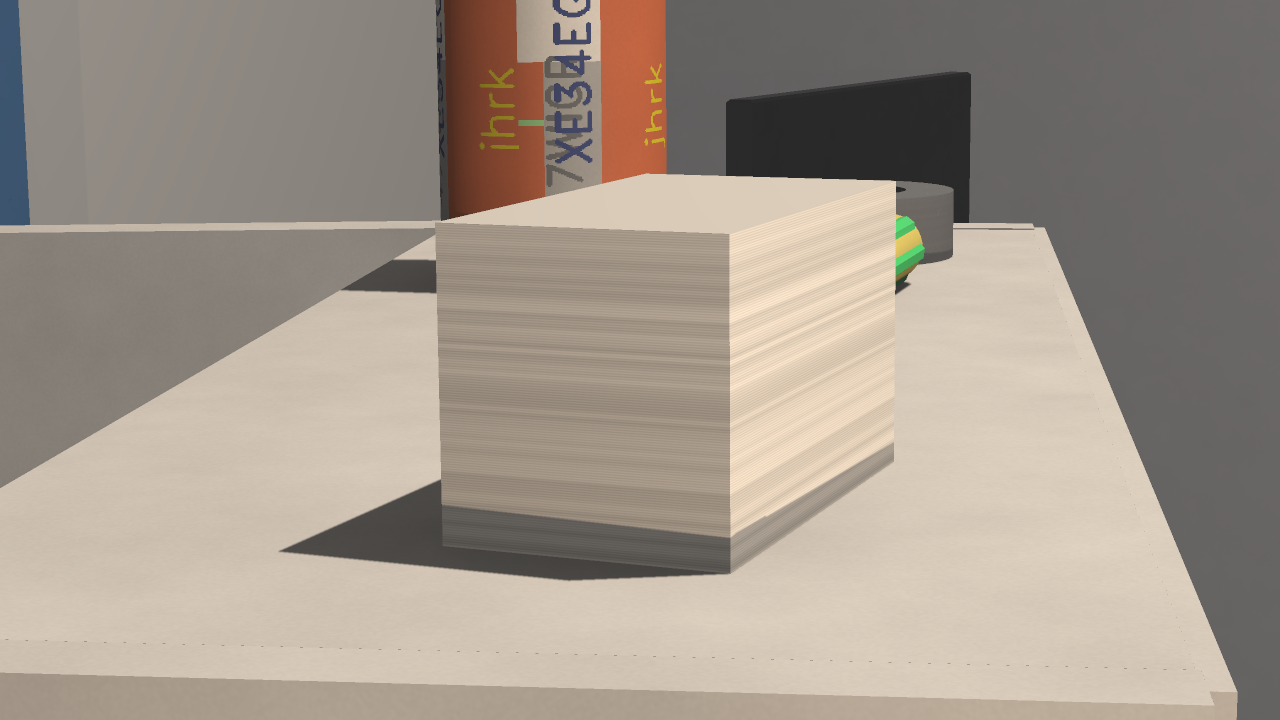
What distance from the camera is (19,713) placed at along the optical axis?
0.30 meters

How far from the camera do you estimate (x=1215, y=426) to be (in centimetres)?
355.3

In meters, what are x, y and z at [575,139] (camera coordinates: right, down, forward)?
(-0.017, -0.057, 0.615)

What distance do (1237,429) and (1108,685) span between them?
3.35m

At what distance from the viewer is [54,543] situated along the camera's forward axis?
365 mm

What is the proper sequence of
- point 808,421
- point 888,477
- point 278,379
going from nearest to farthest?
point 808,421 < point 888,477 < point 278,379

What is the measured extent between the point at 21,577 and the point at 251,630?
47 millimetres

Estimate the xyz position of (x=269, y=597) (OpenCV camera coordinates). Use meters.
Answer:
(-0.051, 0.033, 0.333)

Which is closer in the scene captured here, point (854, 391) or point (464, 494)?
point (464, 494)

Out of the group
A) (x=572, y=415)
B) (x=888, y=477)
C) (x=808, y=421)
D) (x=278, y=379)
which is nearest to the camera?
(x=572, y=415)

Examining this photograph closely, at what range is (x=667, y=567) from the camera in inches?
13.65

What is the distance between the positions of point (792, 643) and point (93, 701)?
88mm

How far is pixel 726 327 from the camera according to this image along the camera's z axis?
0.34 meters

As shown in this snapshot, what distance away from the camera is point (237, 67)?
11.390 feet

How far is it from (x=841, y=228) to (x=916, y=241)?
25.2cm

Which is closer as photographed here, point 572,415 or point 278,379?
point 572,415

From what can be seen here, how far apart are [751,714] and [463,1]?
361mm

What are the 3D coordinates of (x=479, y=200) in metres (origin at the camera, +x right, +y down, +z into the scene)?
(-0.042, -0.041, 0.623)

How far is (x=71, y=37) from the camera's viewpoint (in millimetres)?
3195

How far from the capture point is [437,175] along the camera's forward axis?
389.2cm

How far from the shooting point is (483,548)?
1.175ft

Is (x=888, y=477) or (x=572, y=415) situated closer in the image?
(x=572, y=415)

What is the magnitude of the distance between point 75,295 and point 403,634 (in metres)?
0.50
